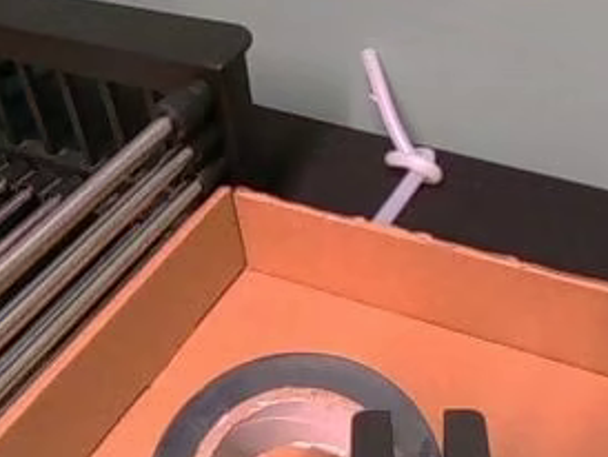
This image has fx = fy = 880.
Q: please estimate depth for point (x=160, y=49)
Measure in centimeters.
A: 32.3
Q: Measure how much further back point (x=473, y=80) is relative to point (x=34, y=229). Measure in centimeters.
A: 11.5
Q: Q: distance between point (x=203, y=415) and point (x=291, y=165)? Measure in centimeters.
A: 23.4
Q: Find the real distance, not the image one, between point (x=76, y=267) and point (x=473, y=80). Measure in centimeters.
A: 19.3
